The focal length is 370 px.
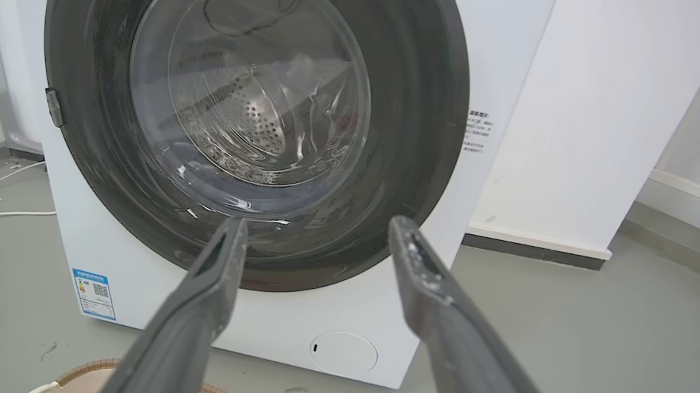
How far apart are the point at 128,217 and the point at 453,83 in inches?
17.40

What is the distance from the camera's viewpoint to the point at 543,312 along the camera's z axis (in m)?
0.969

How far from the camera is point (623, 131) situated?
3.246 feet

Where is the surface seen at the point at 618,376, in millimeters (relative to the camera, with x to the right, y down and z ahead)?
(579, 389, 810)

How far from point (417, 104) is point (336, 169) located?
0.417 ft

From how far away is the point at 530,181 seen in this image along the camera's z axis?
1063mm

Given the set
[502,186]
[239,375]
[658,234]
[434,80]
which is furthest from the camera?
[658,234]

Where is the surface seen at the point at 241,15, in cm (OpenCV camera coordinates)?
(-12.4, -20.7, 40.5)

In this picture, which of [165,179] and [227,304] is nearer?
[227,304]

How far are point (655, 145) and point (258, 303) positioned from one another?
1075 millimetres

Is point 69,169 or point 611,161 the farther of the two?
point 611,161

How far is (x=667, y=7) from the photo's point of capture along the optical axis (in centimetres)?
85.9

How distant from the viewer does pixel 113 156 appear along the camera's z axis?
0.442 metres

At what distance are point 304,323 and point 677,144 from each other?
143.0cm

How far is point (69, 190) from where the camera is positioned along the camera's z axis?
501mm

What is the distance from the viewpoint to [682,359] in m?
0.890

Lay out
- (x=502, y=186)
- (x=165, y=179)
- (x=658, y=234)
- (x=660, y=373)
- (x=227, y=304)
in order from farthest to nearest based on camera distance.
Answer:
(x=658, y=234) > (x=502, y=186) > (x=660, y=373) > (x=165, y=179) > (x=227, y=304)

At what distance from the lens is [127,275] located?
568mm

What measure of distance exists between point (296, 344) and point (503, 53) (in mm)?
520

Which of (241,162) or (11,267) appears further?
(11,267)

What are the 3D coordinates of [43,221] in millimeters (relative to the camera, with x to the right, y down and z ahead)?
(-839, 69, 898)

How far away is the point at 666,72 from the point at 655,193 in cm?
68.3

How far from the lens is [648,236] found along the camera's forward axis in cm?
143.8
